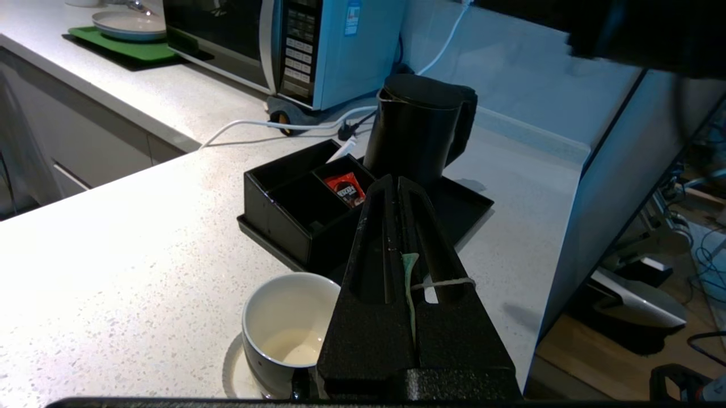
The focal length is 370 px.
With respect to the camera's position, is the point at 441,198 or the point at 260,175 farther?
the point at 441,198

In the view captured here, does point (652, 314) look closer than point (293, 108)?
No

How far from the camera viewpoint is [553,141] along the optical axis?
89.4 cm

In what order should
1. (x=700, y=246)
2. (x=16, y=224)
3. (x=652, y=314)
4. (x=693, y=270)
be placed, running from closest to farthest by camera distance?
(x=16, y=224)
(x=652, y=314)
(x=693, y=270)
(x=700, y=246)

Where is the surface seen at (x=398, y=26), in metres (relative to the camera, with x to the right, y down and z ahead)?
(0.081, -0.456, 0.919)

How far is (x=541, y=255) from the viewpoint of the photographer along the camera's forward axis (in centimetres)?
57.9

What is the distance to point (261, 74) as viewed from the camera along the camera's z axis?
2.640 ft

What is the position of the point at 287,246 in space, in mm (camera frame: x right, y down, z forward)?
(-96, 45, 453)

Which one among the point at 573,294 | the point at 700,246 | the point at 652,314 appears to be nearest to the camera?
the point at 573,294

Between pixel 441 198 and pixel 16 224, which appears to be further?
pixel 441 198

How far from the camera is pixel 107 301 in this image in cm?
38.3

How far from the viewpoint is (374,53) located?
0.883m

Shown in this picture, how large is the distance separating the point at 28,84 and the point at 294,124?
2.845ft

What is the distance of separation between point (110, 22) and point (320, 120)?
0.670 m

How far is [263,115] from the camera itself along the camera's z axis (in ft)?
2.615

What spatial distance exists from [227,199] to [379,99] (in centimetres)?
26.7

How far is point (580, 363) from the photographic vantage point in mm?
1461

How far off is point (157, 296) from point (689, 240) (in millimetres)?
1894

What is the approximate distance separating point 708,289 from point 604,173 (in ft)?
6.246

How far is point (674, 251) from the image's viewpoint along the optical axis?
5.008ft

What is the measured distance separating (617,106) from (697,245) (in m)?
2.332

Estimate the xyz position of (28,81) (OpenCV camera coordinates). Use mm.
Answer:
(-938, -354, 1011)

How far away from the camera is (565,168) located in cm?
84.9
